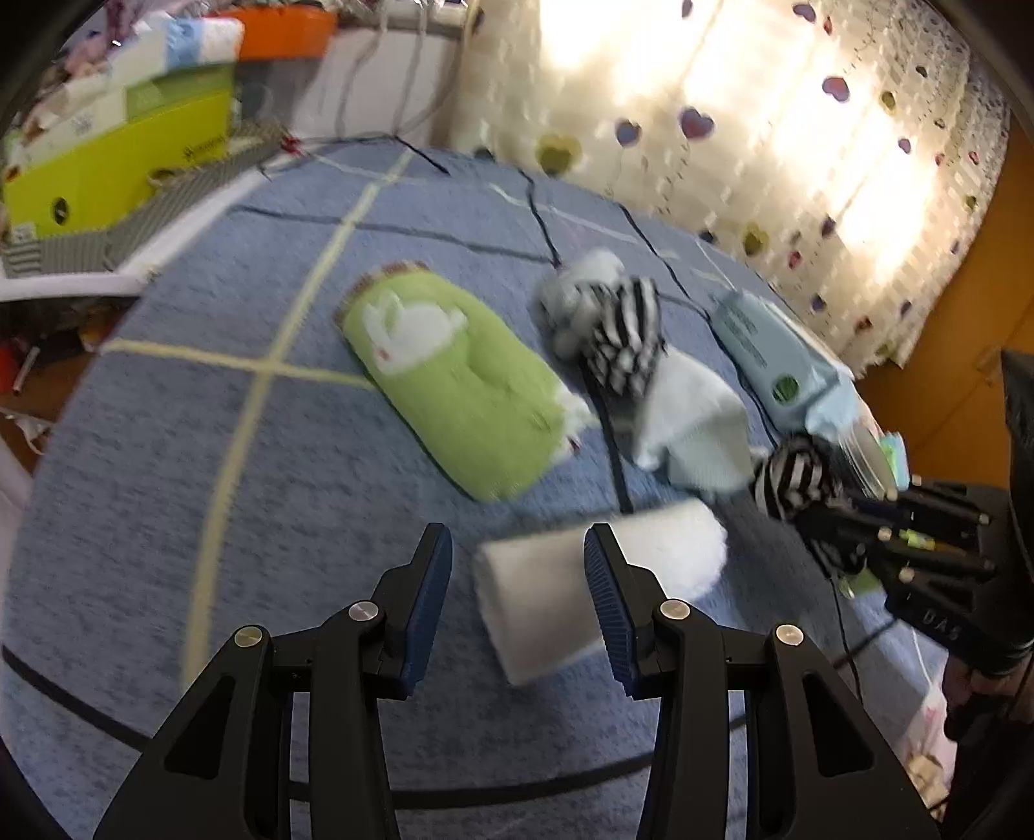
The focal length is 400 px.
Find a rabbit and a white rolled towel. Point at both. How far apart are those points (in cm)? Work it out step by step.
Rabbit: pixel (459, 388), depth ≈ 14.5 cm
White rolled towel: pixel (659, 549), depth ≈ 13.1 cm
Offset in the image plane ≈ 9.3 cm
Depth offset = 14.5 − 13.1 = 1.4 cm
Total distance = √(offset in the image plane² + depth offset²) = √(9.3² + 1.4²) = 9.4 cm
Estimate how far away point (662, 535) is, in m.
0.14
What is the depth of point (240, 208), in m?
0.22
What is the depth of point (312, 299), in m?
0.19
